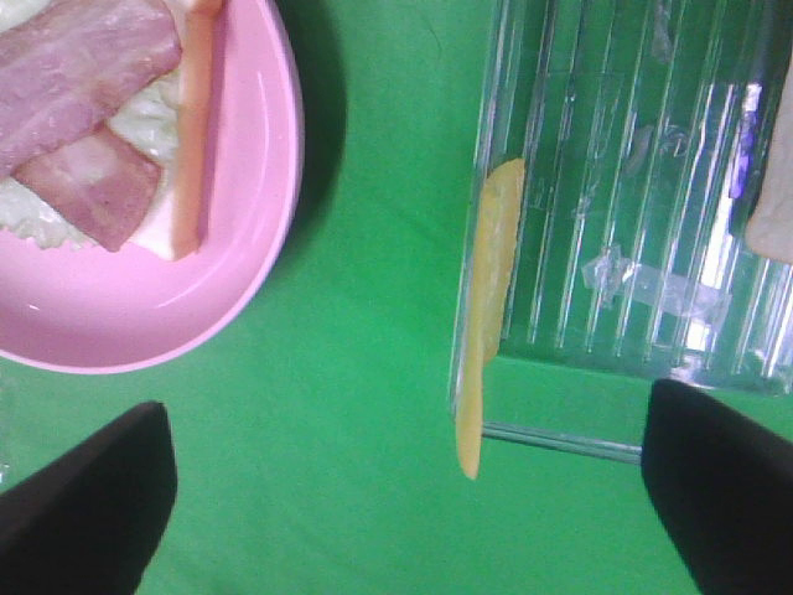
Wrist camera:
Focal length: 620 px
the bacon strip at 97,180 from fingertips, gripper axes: Left: 10.9 cm, up: 2.2 cm, forward: 13.2 cm
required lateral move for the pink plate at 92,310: Left
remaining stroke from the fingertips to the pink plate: 15.0 cm
